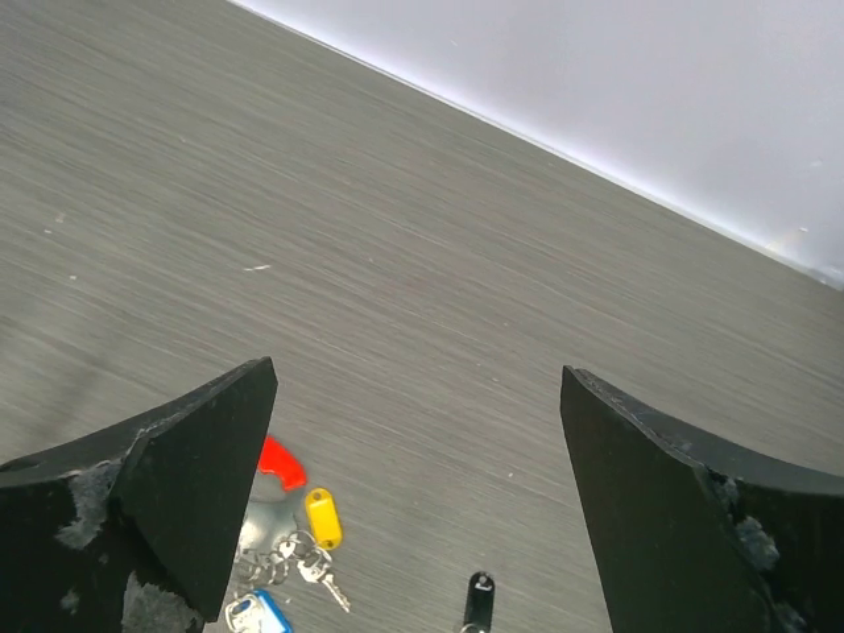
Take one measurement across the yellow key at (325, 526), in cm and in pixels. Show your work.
Actual span: about 5.0 cm
Opposite edges: (316, 488), (331, 550)
Span in the image = sqrt((331 - 316)^2 + (550 - 488)^2) = 64 px
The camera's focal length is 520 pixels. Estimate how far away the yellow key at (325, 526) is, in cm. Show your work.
Depth = focal length * actual span / span in the image = 520 * 5.0 / 64 = 40.6 cm
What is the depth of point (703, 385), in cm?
56.3
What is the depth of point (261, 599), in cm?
38.1
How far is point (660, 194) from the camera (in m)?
0.678
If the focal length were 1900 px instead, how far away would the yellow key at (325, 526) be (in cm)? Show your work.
Depth = focal length * actual span / span in the image = 1900 * 5.0 / 64 = 148.4 cm
